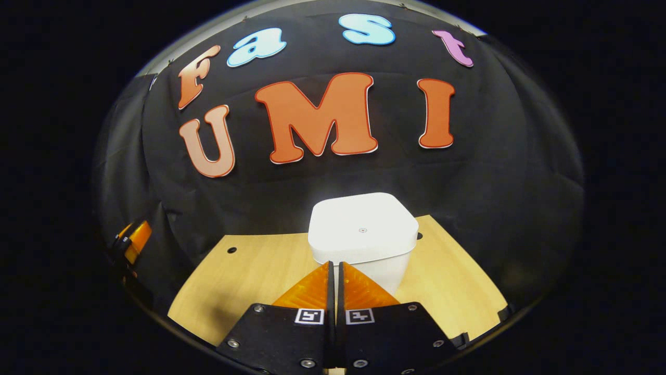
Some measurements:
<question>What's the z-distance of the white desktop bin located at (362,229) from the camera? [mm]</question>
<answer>~276 mm</answer>
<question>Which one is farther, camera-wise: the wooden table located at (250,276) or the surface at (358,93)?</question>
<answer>the wooden table located at (250,276)</answer>
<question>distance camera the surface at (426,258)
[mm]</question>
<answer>~474 mm</answer>
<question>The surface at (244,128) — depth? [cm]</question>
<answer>~46.8 cm</answer>
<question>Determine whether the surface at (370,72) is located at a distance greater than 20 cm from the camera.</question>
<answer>yes</answer>
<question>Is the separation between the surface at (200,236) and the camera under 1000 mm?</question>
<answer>yes</answer>
